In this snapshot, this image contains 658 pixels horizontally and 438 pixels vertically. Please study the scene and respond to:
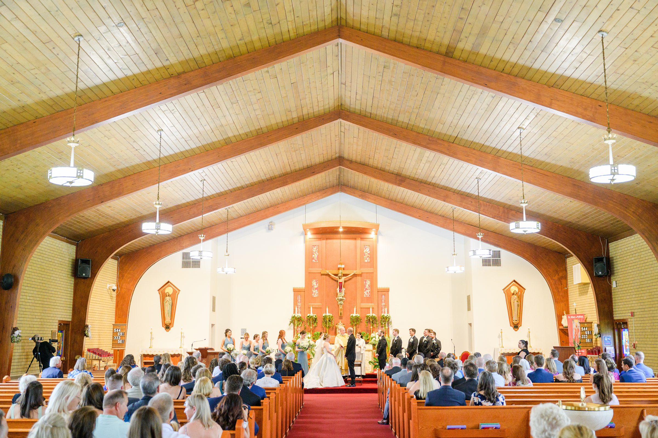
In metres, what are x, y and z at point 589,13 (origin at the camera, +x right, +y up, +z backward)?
(3.00, 2.36, -6.64)

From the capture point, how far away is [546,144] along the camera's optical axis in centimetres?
1023

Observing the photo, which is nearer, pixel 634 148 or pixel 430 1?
pixel 430 1

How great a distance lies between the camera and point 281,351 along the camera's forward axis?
13000 millimetres

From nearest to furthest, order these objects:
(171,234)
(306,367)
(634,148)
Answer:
(634,148)
(306,367)
(171,234)

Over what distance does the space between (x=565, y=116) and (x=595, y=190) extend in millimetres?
3302

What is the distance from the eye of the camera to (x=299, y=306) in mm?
17984

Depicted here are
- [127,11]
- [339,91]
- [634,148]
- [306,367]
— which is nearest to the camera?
[127,11]

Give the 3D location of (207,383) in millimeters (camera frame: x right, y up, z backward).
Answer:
(-1065, -1441, -5043)

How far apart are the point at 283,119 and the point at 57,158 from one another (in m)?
4.19

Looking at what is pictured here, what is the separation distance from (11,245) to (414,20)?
8.57 m

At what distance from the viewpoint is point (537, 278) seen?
56.1ft

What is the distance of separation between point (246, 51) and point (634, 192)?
7477 mm

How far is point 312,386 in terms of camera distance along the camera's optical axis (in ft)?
42.7

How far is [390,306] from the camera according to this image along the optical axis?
18.0m

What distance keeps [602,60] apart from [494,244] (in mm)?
10130

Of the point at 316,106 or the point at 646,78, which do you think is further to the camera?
the point at 316,106

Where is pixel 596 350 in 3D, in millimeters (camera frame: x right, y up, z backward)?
(6534, -3198, -14078)

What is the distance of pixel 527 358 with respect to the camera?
29.9ft

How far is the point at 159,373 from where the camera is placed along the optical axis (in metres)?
7.36

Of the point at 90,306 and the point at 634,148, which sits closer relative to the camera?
the point at 634,148

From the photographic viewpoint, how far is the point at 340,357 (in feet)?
50.4

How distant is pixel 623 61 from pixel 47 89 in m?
7.49
